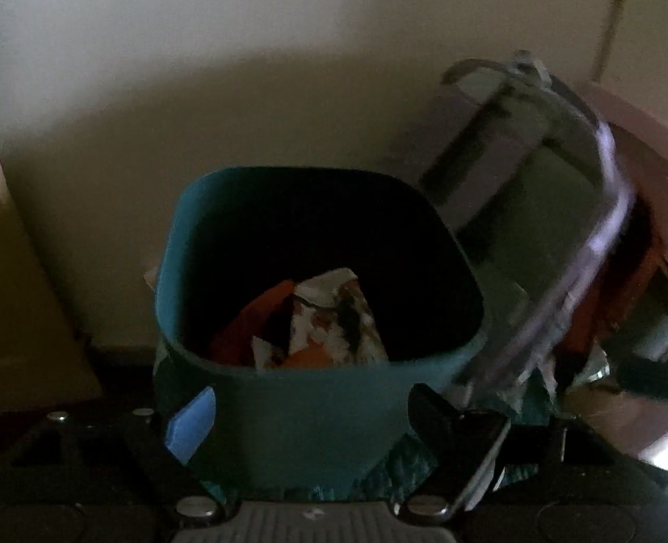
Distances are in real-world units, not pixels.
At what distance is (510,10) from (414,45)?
0.173 m

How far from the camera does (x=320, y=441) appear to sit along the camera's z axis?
0.280 m

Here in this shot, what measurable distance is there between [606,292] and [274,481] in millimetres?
509

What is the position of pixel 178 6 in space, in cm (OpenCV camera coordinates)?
(-19.3, -34.7, 39.4)

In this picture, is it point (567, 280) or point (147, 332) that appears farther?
point (147, 332)

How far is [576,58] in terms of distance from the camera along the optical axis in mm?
510

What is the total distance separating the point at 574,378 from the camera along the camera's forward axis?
52.0 cm

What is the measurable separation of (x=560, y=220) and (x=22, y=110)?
0.704 m

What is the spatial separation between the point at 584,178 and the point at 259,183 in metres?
0.311

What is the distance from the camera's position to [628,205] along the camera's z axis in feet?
1.173

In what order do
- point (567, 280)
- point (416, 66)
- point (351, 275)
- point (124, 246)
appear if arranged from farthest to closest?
point (124, 246), point (416, 66), point (351, 275), point (567, 280)

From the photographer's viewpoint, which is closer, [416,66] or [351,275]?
[351,275]

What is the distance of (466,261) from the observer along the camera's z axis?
0.289 metres

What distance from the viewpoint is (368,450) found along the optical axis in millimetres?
321

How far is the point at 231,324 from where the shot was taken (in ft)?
1.343

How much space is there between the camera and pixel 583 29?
0.471 metres

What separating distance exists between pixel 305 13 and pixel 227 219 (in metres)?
0.304

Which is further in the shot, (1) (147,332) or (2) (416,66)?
(1) (147,332)

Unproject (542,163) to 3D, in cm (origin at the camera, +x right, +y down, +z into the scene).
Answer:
(20.6, -10.8, 34.0)

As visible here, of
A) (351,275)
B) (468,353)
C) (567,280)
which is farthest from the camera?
(351,275)

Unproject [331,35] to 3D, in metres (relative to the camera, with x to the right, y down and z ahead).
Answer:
(0.001, -0.320, 0.467)

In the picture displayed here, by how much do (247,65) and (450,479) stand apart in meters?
0.538

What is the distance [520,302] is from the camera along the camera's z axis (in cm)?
37.8
